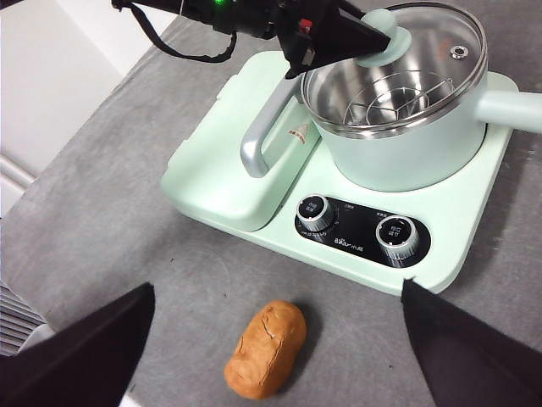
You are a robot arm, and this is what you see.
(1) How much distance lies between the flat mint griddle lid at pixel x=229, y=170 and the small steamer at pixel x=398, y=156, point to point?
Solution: ~19.3 centimetres
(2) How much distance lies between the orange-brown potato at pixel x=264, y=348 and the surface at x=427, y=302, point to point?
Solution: ~26.7 centimetres
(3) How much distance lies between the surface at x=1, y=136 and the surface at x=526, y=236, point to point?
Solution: ~163.8 centimetres
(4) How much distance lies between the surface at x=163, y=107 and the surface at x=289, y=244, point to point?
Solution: ~50.0 centimetres
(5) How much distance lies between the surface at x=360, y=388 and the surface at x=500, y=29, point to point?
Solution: ~47.6 centimetres
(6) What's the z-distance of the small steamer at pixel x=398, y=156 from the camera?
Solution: ~32.2 centimetres
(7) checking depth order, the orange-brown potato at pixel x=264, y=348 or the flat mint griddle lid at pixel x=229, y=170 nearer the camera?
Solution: the orange-brown potato
